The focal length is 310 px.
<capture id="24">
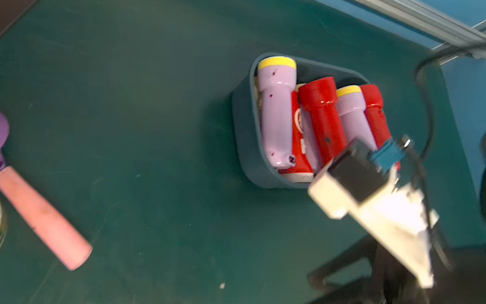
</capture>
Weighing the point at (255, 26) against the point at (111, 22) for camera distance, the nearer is the point at (111, 22).
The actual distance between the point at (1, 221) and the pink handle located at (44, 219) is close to 0.032 m.
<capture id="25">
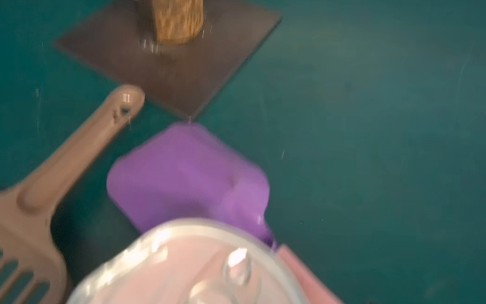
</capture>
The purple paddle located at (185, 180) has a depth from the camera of 0.157 m.
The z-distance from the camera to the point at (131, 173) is 0.166 m.
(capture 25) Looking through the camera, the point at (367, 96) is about 0.232 m away.
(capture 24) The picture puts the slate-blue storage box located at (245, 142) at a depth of 0.373 m.
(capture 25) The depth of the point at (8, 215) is 0.137 m.
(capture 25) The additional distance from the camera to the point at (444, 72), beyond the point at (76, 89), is 0.046 m.
